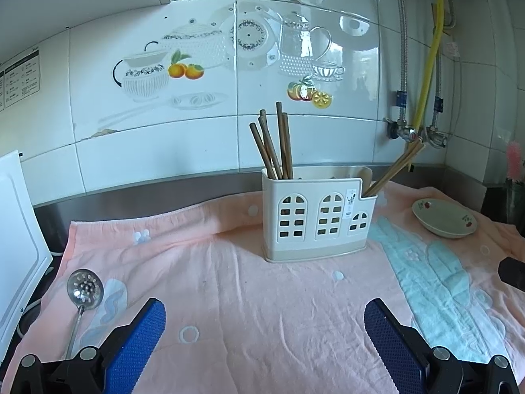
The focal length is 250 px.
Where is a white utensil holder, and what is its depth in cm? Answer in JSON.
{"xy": [317, 215], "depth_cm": 37.5}
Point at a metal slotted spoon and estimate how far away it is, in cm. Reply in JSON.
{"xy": [84, 287], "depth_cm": 29.5}
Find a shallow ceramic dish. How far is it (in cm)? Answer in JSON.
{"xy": [444, 218], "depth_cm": 51.9}
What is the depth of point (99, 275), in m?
0.353
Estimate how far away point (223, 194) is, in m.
0.474
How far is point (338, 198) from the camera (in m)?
0.366
